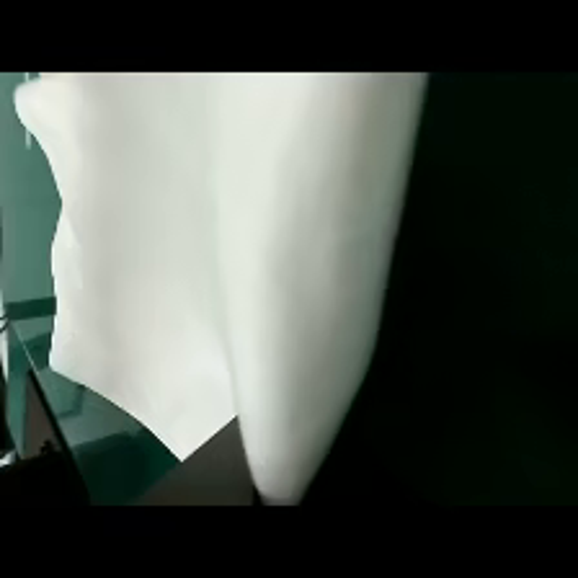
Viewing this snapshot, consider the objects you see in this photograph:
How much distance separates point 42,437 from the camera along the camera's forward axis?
0.624 metres

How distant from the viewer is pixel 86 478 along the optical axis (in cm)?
54.1
